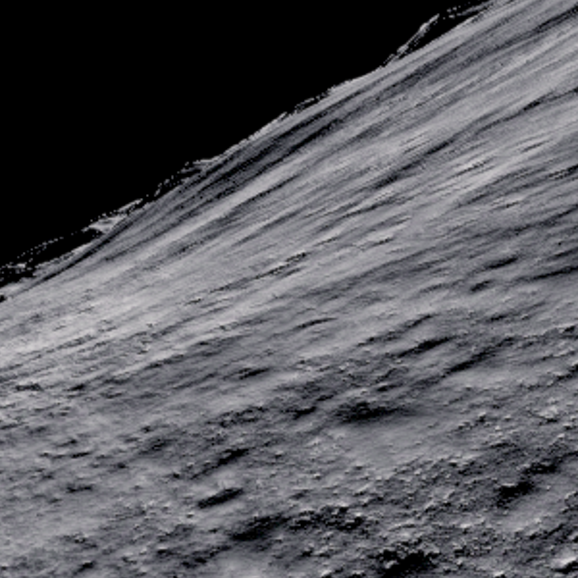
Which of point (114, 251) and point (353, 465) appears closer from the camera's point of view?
point (353, 465)

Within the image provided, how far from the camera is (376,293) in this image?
13.7 meters

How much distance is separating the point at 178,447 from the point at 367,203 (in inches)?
596

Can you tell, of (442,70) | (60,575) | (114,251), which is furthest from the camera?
(114,251)

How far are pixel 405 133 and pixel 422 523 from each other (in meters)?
32.5

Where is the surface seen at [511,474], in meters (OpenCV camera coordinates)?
(2.32, 1.99, 6.50)

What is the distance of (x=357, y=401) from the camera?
943 cm

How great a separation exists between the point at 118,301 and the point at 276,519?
2588 cm

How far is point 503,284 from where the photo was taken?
36.5ft

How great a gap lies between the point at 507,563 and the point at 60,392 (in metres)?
15.0

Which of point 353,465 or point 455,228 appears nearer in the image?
point 353,465

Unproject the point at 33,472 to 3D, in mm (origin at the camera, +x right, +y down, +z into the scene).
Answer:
(-5426, 3907, 12193)

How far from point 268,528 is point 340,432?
197 cm

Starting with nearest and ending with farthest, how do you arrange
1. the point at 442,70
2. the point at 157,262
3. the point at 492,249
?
the point at 492,249 < the point at 157,262 < the point at 442,70

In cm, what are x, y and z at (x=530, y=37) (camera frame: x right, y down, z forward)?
(1619, -1657, 4723)

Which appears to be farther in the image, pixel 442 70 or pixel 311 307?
pixel 442 70

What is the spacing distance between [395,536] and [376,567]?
0.44m

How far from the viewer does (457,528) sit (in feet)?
20.0

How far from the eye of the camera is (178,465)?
32.7 feet

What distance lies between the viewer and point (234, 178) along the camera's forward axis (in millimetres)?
74520

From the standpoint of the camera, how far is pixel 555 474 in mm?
6246

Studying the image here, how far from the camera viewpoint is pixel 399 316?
11.8 metres

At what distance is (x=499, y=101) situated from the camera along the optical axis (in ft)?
97.0
